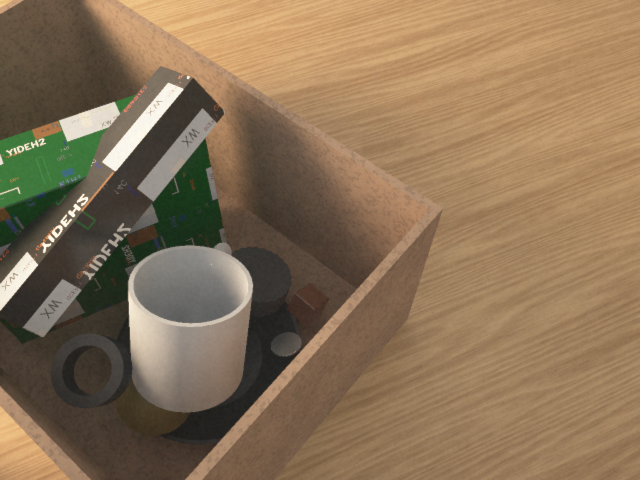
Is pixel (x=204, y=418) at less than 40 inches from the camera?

Yes.

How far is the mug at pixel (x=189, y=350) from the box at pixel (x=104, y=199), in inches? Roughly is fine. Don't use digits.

Four inches.

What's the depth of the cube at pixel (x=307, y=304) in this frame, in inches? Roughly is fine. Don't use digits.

Twenty inches.

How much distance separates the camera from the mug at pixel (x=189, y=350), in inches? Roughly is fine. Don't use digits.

Fifteen inches.

